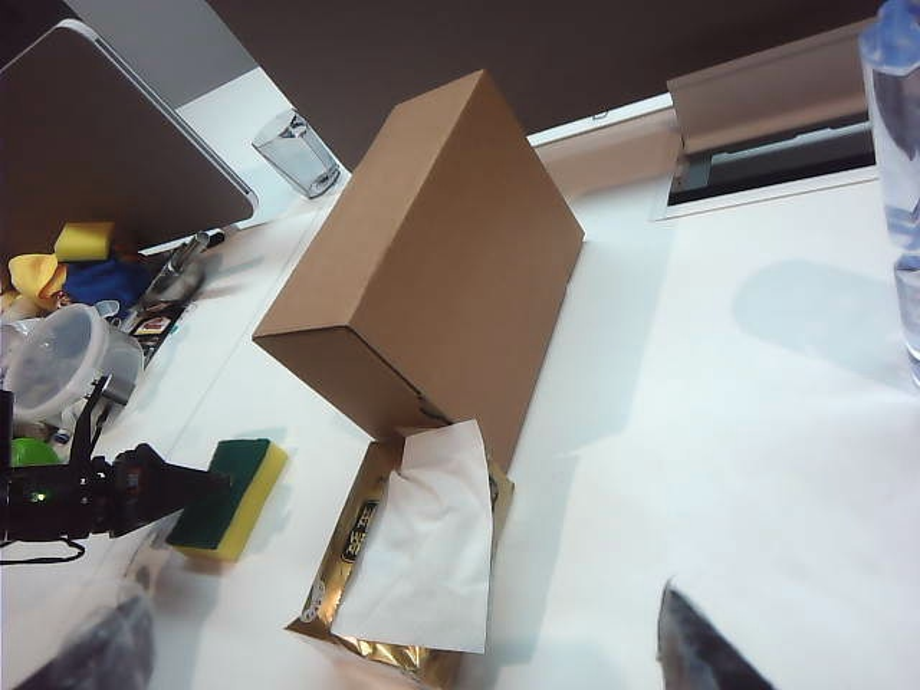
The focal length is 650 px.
From the wrist camera view, how far is the tissue pack at pixel [417, 561] from the fingertips? Roughly is fine.
0.30 meters
